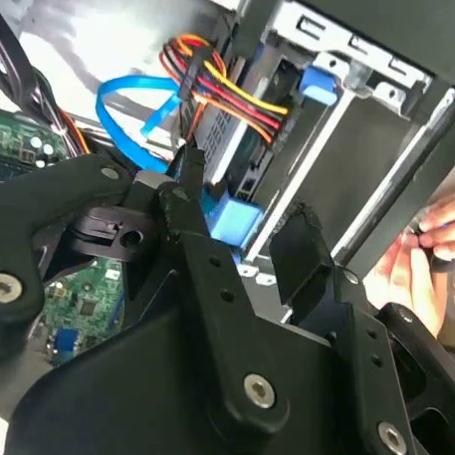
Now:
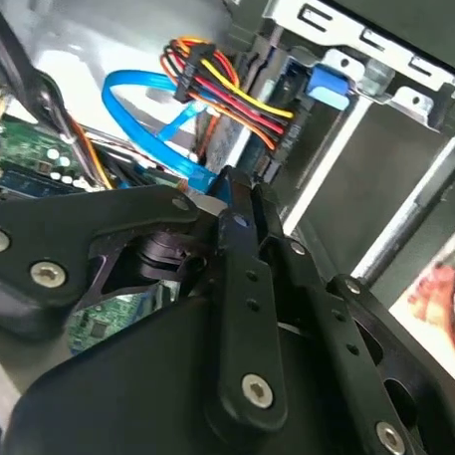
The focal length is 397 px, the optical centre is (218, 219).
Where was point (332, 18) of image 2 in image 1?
[325, 27]
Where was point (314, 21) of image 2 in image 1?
[310, 31]
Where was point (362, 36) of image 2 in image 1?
[351, 42]
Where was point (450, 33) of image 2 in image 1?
[423, 39]
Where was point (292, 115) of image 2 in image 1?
[287, 112]
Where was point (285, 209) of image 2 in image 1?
[277, 192]
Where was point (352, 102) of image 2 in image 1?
[338, 97]
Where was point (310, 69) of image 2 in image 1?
[302, 69]
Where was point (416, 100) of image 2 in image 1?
[392, 93]
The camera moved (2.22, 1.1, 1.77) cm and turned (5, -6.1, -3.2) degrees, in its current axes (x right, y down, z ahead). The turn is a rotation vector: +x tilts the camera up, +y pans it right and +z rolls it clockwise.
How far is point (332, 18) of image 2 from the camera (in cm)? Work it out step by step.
Same point in image 1: (325, 27)
Lens distortion: small
Corrected for the turn = (325, 27) rotated by (-5, 6.1, 3.2) degrees = (377, 69)
Shift in y = 69 − 18 = 51 px
Pixels from centre = 69 − 219 = -150 px
Depth = (focal length × move down − pixels from centre × move ahead) ÷ shift = (397 × 1.1 − (-150) × 1.77) ÷ 51 = (436.7 − (-265.5)) ÷ 51 = 702.2 ÷ 51 = 13.8 cm
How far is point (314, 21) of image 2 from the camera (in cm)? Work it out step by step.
Same point in image 1: (310, 31)
Lens distortion: small
Corrected for the turn = (310, 31) rotated by (-5, 6.1, 3.2) degrees = (361, 73)
Shift in y = 73 − 21 = 52 px
Pixels from centre = 73 − 219 = -146 px
Depth = (focal length × move down − pixels from centre × move ahead) ÷ shift = (397 × 1.1 − (-146) × 1.77) ÷ 52 = (436.7 − (-258.42)) ÷ 52 = 695.12 ÷ 52 = 13.4 cm
